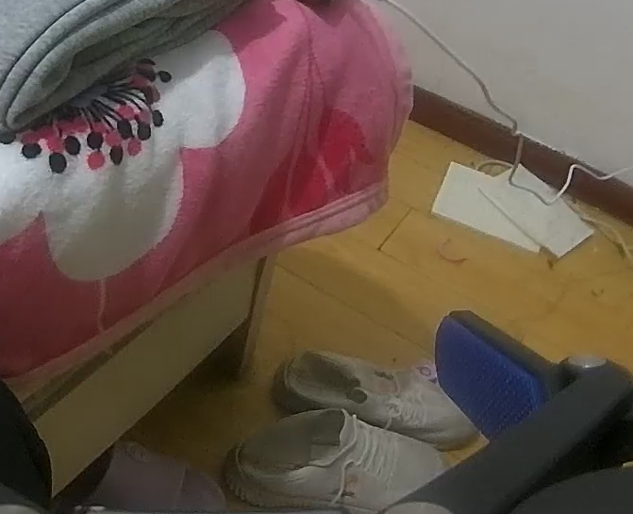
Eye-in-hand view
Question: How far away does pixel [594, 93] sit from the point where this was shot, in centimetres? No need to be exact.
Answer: 128 cm

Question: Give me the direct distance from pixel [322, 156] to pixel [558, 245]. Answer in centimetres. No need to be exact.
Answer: 87 cm

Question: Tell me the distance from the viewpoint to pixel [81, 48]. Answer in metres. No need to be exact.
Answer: 0.36 m

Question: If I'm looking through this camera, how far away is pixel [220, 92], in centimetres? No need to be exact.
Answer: 44 cm

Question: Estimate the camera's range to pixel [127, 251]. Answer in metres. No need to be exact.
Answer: 0.42 m

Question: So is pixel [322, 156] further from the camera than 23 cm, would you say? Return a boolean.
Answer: true

